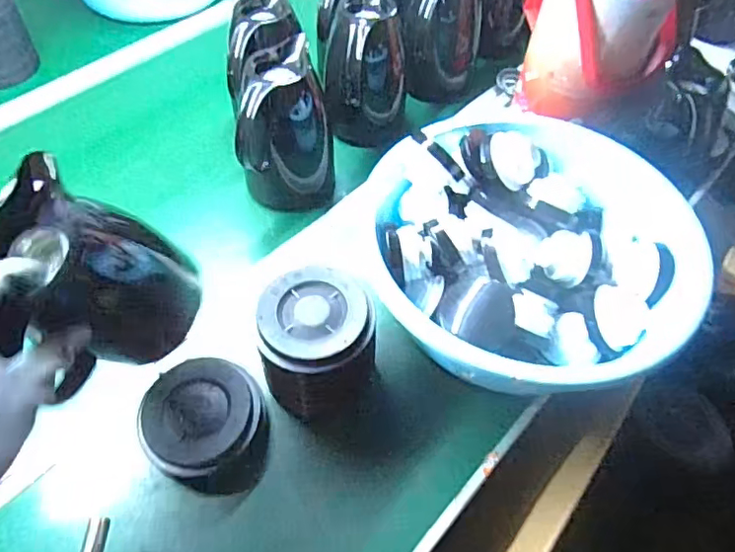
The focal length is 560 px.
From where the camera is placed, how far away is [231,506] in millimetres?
561

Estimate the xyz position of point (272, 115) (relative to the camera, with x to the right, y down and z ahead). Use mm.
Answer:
(-117, -198, 678)

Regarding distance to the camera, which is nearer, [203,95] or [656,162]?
[656,162]

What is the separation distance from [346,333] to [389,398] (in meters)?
0.124

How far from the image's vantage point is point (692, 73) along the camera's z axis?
714 millimetres

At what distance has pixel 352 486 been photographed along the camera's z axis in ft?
1.924

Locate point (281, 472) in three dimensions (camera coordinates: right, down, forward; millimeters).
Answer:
(-89, 204, 582)

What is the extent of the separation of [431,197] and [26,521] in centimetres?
54.4

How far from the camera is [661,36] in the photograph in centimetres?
73.6

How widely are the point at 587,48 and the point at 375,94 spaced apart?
0.966 ft

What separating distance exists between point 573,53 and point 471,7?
0.702 feet

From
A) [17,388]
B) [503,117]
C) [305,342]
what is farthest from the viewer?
[503,117]

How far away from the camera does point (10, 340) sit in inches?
13.56

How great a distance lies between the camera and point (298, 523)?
0.560 metres

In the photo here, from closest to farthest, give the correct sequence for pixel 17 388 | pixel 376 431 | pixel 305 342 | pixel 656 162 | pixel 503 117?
pixel 17 388 → pixel 305 342 → pixel 376 431 → pixel 656 162 → pixel 503 117

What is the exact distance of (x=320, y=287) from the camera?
1.871 feet

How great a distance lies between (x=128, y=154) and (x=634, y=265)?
73.0cm

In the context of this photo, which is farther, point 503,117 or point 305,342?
point 503,117

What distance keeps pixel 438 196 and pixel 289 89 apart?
22.5 cm

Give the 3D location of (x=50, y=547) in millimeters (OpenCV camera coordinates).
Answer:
(-304, 260, 539)

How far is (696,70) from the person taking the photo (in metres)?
0.716

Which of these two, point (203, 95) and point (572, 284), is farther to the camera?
point (203, 95)

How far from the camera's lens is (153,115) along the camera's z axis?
0.912 metres
